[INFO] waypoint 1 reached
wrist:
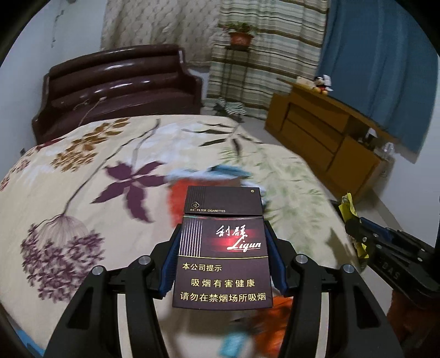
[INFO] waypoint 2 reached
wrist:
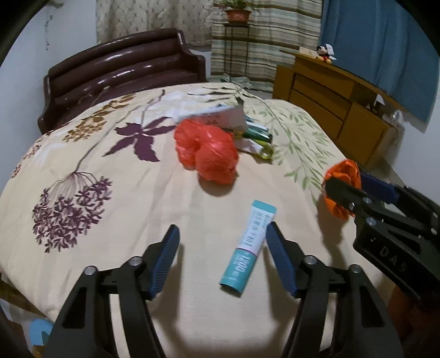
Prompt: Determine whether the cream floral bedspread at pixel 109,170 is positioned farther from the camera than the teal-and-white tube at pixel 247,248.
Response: yes

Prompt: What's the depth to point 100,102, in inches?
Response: 44.0 in

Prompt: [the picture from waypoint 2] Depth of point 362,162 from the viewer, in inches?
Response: 37.3 in

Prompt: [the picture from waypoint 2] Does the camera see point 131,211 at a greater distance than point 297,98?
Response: no

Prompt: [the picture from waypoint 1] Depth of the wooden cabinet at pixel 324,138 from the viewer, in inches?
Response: 46.3 in

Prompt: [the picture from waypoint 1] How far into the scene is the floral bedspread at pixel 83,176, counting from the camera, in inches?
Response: 8.5 in

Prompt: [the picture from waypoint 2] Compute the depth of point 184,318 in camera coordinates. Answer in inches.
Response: 3.5 in

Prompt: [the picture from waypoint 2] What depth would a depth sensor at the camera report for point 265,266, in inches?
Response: 4.7 in

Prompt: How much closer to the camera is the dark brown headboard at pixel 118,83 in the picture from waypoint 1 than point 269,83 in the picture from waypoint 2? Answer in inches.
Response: 19.6 in

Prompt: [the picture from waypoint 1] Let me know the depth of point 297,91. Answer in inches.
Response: 50.3 in

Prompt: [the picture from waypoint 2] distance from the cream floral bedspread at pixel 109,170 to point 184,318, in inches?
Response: 7.4 in

